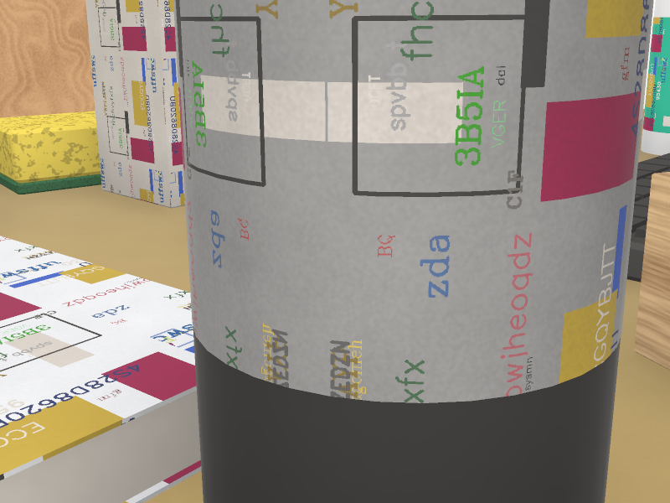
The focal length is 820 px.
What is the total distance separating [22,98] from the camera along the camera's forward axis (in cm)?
76.0

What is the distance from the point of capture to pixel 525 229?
110 mm

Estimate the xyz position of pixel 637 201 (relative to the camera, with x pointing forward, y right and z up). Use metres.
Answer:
(0.338, 0.125, 0.021)

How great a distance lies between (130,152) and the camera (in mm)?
421

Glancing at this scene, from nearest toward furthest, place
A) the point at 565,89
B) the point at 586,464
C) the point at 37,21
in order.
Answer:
the point at 565,89, the point at 586,464, the point at 37,21

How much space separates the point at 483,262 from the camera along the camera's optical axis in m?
0.109

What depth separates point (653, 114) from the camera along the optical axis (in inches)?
21.50

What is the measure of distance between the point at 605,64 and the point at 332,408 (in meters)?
0.060

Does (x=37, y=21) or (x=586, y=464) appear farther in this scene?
(x=37, y=21)

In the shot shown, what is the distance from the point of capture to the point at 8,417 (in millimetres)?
155

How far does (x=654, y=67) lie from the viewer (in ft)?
1.776

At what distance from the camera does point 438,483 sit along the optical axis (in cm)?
11.8

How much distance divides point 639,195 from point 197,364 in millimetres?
264

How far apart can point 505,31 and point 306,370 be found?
0.053 meters

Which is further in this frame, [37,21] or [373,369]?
[37,21]

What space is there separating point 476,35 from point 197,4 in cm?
4.0

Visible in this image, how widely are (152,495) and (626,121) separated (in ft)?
0.369

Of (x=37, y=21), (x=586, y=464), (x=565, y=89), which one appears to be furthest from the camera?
(x=37, y=21)

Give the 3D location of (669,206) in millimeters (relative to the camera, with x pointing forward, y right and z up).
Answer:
(212, 87, 12)

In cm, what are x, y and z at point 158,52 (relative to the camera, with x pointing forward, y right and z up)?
(38.6, -8.3, 9.4)

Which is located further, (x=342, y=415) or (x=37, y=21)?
(x=37, y=21)

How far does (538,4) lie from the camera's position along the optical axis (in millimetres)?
102
